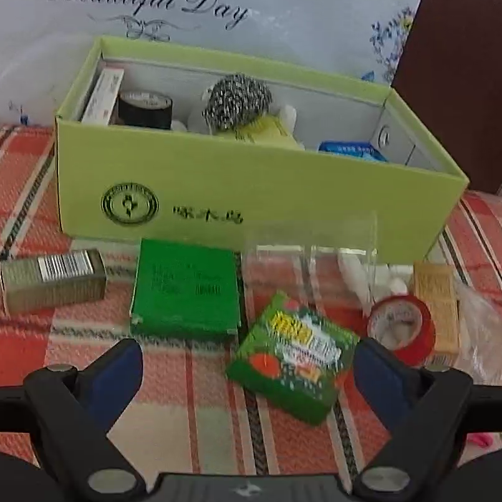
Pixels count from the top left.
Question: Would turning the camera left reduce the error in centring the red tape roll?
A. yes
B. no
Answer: B. no

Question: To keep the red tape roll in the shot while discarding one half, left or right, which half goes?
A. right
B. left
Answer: B. left

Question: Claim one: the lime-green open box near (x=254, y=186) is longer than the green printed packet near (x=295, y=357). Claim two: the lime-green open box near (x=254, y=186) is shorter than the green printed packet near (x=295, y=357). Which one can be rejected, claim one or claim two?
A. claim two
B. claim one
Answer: A. claim two

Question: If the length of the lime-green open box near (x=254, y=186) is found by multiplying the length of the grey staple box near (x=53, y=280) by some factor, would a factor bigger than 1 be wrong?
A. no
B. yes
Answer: A. no

